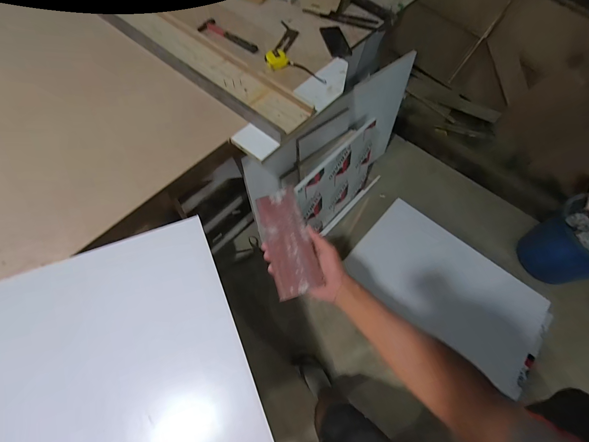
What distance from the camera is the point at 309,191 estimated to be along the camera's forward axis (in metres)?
1.273

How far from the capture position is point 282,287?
1.679ft

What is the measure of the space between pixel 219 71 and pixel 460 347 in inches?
64.20

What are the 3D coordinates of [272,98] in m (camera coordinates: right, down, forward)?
(-0.068, -0.373, 0.889)

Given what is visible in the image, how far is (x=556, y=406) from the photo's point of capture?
0.847 ft

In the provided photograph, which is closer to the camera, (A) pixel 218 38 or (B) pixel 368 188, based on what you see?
(A) pixel 218 38

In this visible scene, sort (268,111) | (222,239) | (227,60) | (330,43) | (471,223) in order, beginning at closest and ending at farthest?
(268,111) → (227,60) → (330,43) → (222,239) → (471,223)

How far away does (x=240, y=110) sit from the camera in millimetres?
854

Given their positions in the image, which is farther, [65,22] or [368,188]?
[368,188]

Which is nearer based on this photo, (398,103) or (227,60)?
(227,60)

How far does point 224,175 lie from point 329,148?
0.523 m

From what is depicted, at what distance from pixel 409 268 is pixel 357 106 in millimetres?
888

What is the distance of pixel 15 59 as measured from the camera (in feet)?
2.992

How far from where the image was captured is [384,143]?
196.4cm

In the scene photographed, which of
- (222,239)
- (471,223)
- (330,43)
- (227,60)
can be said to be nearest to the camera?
(227,60)

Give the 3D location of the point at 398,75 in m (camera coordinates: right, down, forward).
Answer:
(0.554, -0.777, 1.567)

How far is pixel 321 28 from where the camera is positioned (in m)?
1.156

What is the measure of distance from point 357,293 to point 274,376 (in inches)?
39.83

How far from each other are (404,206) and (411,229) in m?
0.150

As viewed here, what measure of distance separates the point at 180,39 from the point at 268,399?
56.93 inches

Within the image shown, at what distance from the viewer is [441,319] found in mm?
1505

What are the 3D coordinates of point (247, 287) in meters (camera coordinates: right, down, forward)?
(-0.261, 0.368, 1.612)

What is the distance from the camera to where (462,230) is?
1.793 meters
